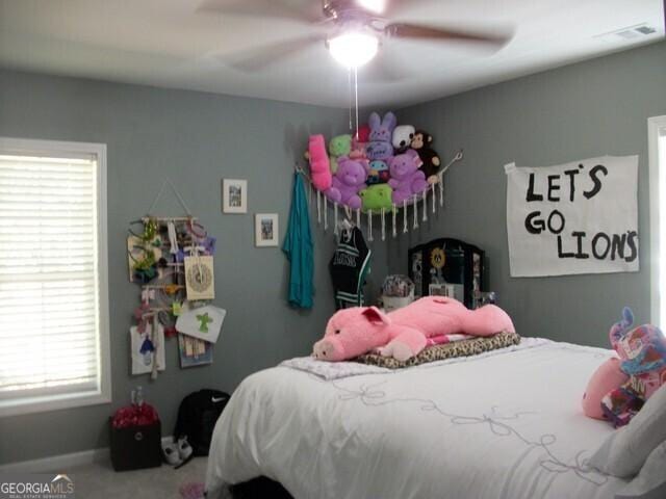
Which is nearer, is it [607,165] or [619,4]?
[619,4]

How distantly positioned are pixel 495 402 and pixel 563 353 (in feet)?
3.38

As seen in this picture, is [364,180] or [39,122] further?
[364,180]

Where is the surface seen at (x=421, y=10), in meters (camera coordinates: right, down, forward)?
(0.39, -1.04, 2.77)

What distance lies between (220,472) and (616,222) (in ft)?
8.03

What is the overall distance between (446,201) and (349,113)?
101 centimetres

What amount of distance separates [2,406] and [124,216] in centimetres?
129

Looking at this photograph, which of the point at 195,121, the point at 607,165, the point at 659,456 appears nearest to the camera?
the point at 659,456

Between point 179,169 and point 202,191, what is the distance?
21 centimetres

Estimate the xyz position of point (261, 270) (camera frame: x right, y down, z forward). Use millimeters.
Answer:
(-499, 149, 4461)

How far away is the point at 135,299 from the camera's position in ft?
13.1

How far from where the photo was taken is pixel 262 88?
4.18m

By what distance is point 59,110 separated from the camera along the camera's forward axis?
377 cm

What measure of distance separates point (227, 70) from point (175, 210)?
991 millimetres

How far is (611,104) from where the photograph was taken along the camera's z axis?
139 inches

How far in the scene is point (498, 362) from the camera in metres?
2.99

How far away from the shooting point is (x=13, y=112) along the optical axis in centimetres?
363

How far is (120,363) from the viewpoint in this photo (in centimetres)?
396

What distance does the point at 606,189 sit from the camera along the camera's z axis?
3551 mm

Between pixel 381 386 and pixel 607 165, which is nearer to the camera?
pixel 381 386

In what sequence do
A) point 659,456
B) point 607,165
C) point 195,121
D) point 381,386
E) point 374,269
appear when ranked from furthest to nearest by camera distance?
point 374,269 > point 195,121 > point 607,165 > point 381,386 > point 659,456

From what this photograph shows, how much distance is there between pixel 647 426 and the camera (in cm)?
159

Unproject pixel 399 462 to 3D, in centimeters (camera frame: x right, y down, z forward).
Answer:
(21, 69, 207)
